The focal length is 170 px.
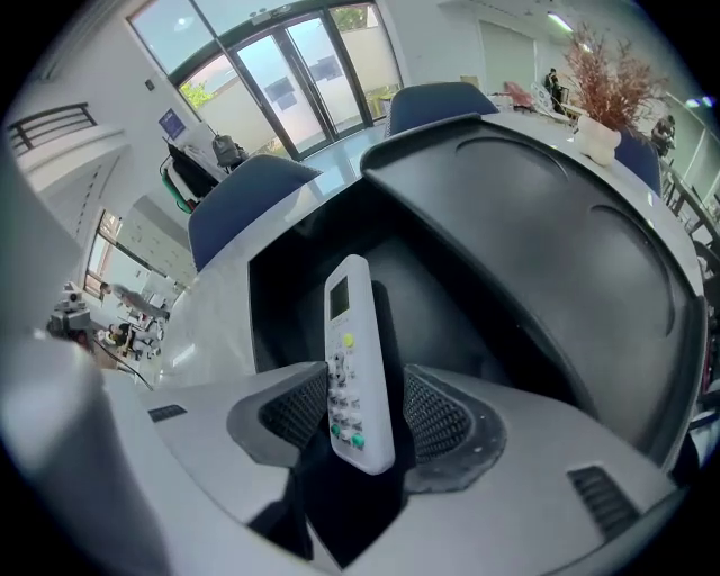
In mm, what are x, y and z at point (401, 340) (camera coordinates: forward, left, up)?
(112, -27, -40)

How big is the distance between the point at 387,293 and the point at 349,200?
0.264 ft

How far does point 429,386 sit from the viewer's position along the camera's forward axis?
0.075m

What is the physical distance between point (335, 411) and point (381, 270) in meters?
0.109

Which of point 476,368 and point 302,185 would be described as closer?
point 476,368

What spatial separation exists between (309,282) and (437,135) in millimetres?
170

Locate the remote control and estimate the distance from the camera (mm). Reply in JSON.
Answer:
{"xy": [352, 358], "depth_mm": 98}

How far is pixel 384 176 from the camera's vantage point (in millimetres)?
99

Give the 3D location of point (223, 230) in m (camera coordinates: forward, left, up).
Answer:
(0.323, 0.321, 0.123)

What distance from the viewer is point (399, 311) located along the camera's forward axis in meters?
0.121

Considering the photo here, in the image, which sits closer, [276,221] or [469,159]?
[469,159]

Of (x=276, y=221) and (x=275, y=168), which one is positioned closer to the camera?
(x=276, y=221)

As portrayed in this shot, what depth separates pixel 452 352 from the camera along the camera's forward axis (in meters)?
0.096

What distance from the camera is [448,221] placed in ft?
0.219

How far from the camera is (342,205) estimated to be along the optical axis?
13.1 centimetres

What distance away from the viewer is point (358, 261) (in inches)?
4.71

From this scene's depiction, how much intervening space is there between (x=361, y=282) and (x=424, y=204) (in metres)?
0.062

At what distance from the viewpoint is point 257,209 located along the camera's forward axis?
343mm
